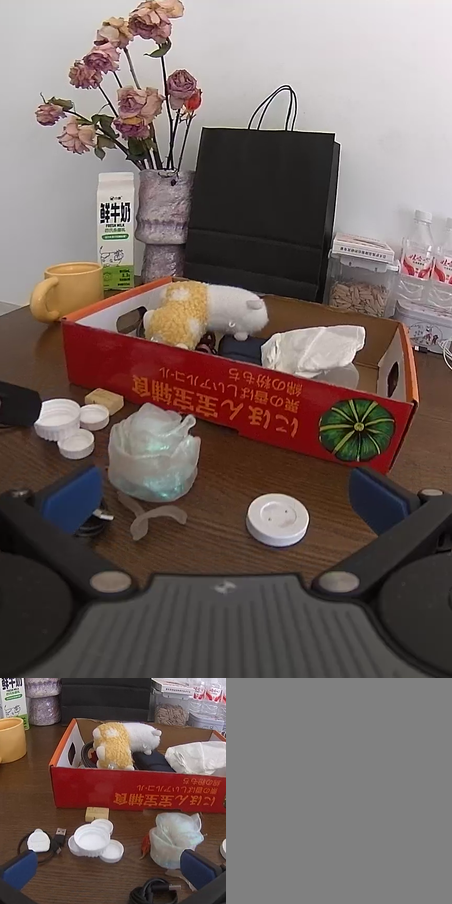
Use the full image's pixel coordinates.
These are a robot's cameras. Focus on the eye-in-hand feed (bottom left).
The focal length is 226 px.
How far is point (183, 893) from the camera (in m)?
0.220
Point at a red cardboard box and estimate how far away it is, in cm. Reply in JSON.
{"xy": [155, 797], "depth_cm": 31.3}
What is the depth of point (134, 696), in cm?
59.0
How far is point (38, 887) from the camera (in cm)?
22.0
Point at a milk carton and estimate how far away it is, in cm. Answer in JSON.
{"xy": [11, 688], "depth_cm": 52.4}
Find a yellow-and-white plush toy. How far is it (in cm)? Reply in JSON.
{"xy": [122, 743], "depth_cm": 35.3}
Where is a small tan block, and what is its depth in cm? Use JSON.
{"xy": [97, 813], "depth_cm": 30.6}
